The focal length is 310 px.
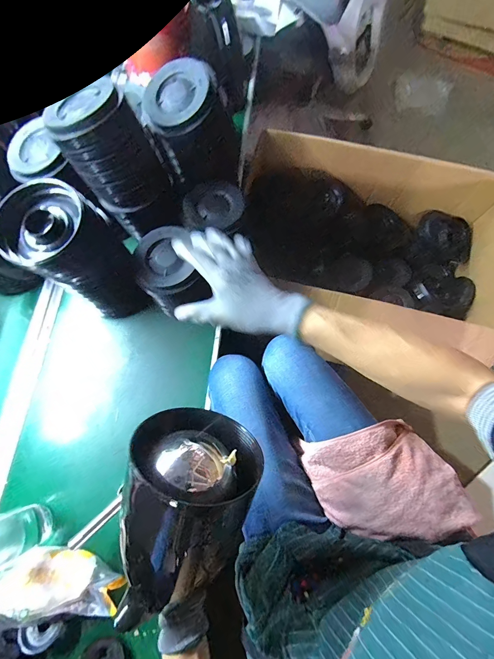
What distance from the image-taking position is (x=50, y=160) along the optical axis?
499 mm

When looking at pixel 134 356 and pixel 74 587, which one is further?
pixel 134 356

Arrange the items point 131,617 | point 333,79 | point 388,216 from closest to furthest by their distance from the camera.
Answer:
point 131,617
point 388,216
point 333,79

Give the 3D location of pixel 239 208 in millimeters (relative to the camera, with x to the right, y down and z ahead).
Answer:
(-14, -215, 550)

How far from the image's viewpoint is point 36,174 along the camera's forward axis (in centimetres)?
50.3

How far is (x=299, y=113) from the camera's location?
1.287 meters

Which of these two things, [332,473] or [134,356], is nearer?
[332,473]

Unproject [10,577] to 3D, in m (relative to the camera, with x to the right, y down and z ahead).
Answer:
(-0.359, 0.375, 0.468)

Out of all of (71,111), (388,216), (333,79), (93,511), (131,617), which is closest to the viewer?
(131,617)

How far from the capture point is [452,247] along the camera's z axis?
2.968 feet

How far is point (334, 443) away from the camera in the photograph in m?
0.467

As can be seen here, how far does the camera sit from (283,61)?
117.2 cm

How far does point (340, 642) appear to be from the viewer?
1.112ft

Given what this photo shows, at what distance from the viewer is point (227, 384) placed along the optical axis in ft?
1.645

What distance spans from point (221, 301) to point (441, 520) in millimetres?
427

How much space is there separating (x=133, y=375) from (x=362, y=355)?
427 millimetres

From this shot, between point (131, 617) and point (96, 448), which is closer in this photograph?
point (131, 617)

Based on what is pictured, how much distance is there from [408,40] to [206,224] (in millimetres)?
2174

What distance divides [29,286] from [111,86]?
0.440m

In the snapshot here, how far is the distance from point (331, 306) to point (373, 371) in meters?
0.349

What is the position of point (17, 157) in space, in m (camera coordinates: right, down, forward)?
(-0.379, -0.285, 0.511)

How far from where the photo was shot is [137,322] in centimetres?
61.7

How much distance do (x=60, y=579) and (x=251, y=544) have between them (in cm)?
28.7
